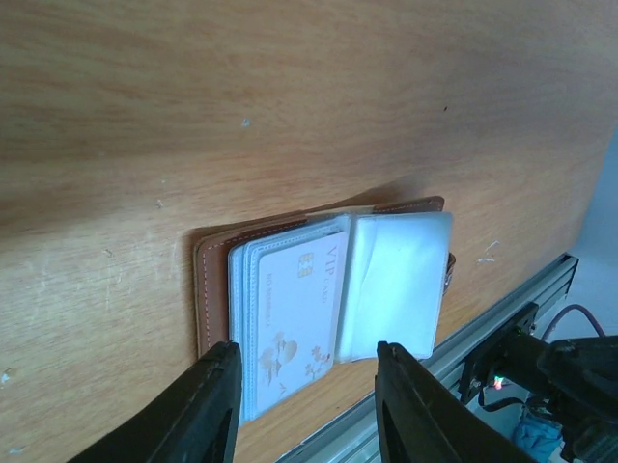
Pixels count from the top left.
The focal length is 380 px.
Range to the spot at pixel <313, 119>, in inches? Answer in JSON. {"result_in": 6.5}
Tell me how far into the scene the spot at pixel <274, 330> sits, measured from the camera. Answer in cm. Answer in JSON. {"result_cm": 17.5}
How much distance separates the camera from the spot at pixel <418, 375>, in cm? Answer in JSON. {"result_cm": 7.4}
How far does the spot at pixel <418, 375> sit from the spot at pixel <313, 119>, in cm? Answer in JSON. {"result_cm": 12.1}
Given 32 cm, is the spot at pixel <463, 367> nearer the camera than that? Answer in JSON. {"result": false}
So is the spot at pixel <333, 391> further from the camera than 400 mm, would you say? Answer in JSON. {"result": false}
